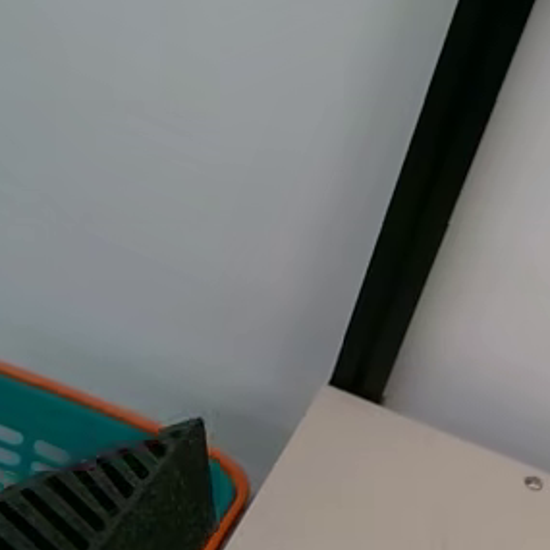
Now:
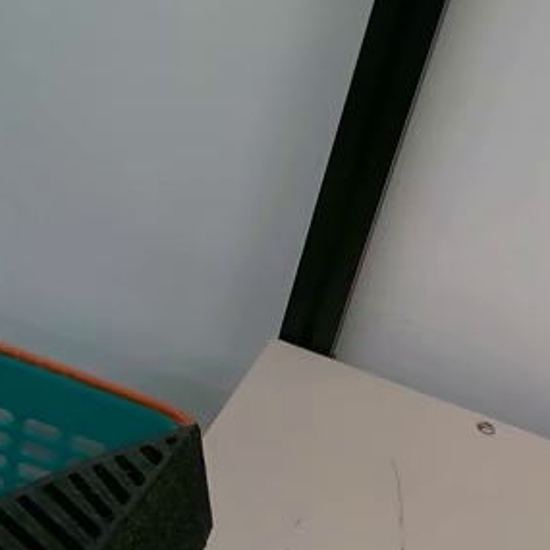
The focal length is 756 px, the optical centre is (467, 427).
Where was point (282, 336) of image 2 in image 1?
[333, 382]
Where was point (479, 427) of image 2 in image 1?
[527, 482]
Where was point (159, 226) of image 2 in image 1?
[216, 265]
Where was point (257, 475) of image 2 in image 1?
[304, 541]
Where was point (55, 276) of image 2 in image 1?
[113, 308]
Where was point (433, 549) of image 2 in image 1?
out of view
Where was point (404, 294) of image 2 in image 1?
[457, 339]
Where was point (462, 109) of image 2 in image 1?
[525, 160]
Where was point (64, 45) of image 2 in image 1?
[130, 88]
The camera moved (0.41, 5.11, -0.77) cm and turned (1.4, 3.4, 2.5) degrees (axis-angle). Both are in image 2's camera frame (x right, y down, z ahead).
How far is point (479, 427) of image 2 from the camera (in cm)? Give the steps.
Match in image 1: (527, 482)
Lens distortion: small
With the camera's turn undone = (527, 482) rotated by (-1.4, -3.4, -2.5) degrees = (485, 499)
Disparity in y = 499 - 427 = 72 px
Pixels from centre = 499 - 427 = 72 px
Depth = (focal length * move down - pixels from centre * move ahead) / disparity = (756 * 5.11 - 72 * (-0.77)) / 72 = (3863.16 - (-55.44)) / 72 = 3918.6 / 72 = 54.4 cm
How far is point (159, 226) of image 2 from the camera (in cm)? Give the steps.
Match in image 1: (216, 265)
Lens distortion: small
With the camera's turn undone = (216, 265) rotated by (-1.4, -3.4, -2.5) degrees = (160, 293)
Disparity in y = 293 - 226 = 67 px
Pixels from centre = 293 - 427 = -134 px
Depth = (focal length * move down - pixels from centre * move ahead) / disparity = (756 * 5.11 - (-134) * (-0.77)) / 67 = (3863.16 - 103.18) / 67 = 3759.98 / 67 = 56.1 cm
